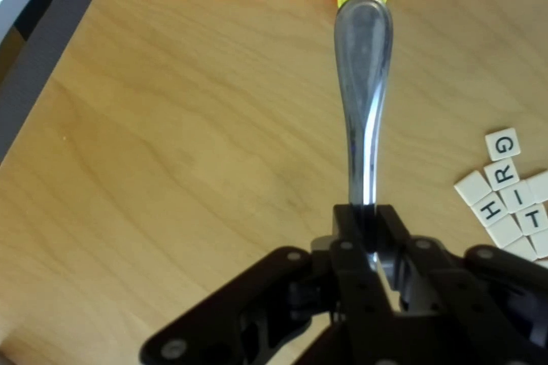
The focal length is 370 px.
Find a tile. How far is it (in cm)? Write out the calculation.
Location: (532, 221)
Edge pixels: (518, 225), (547, 214)
Apparent size = sqrt((547 - 518)^2 + (225 - 214)^2) = 31 px
Physical size: about 2.0 cm
Distance from the camera = focal length * physical size / apparent size = 370 * 2.0 / 31 = 23.9 cm
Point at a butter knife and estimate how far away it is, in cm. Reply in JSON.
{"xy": [364, 94], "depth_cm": 15.7}
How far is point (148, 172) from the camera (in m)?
0.28
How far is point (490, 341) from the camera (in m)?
0.08
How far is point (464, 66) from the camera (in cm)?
25.2
